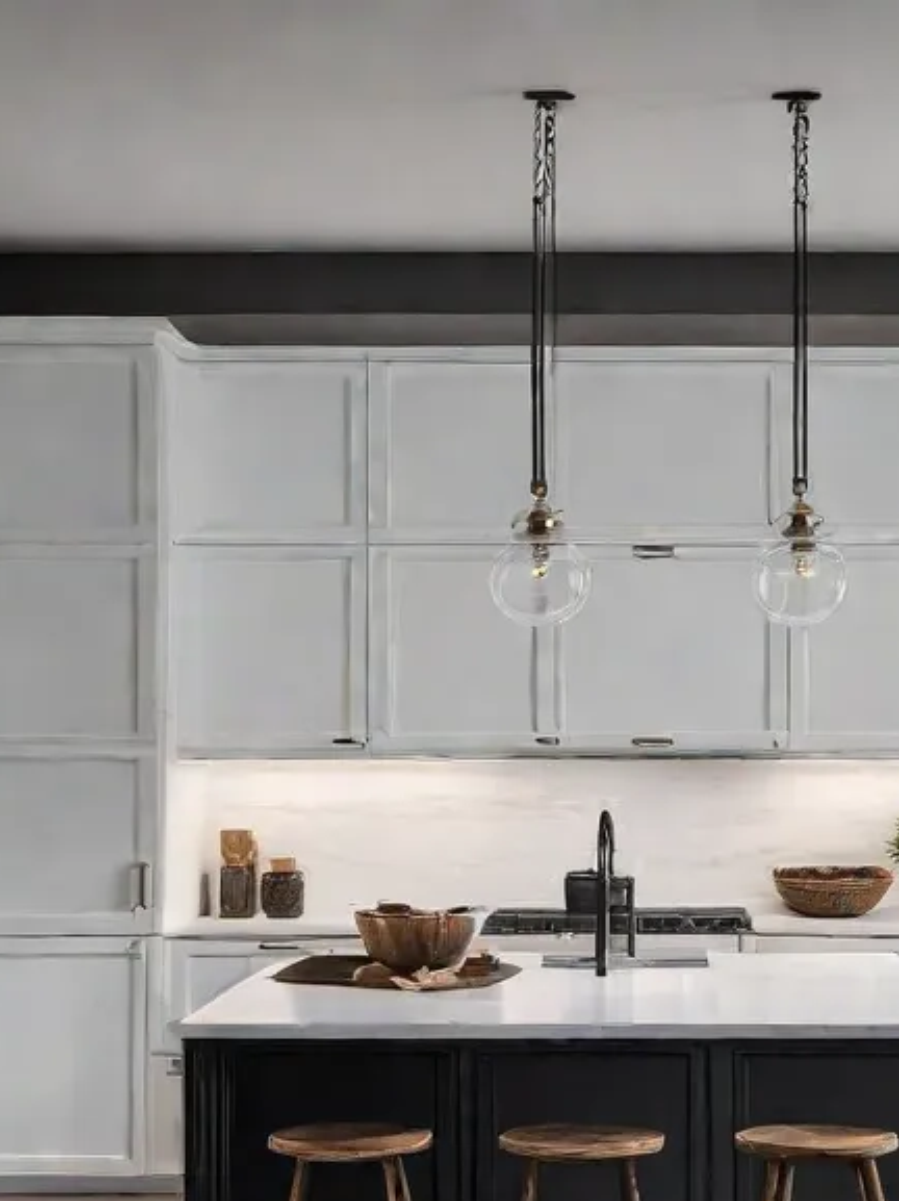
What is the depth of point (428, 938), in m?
4.094
